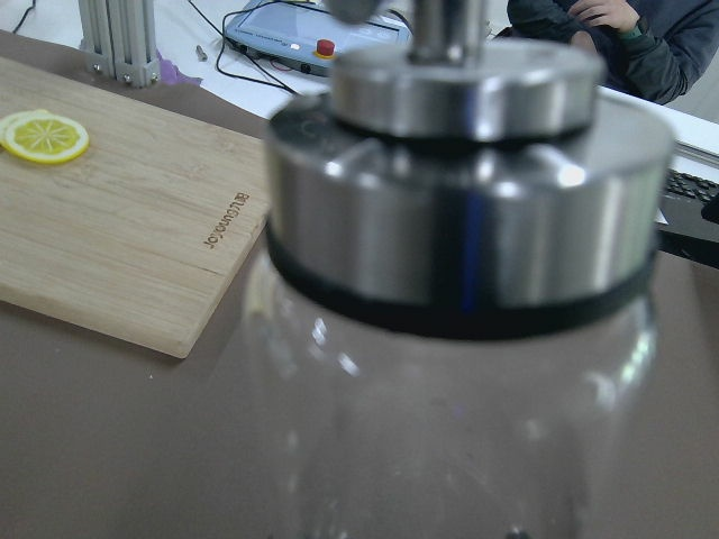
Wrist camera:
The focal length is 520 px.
Give the range difference of the spot at pixel (x=658, y=344) relative to the spot at pixel (x=101, y=504). approx. 17cm
Which one is farther, camera-wise: the spot at pixel (x=255, y=434) or the spot at pixel (x=94, y=238)? the spot at pixel (x=94, y=238)
What's farther from the viewpoint: the spot at pixel (x=249, y=402) or the spot at pixel (x=208, y=255)? the spot at pixel (x=208, y=255)
At what distance from the camera does the spot at pixel (x=153, y=210) appear? approx. 40cm
what's the real distance the spot at pixel (x=255, y=434) to the spot at pixel (x=658, y=344) approx. 34cm
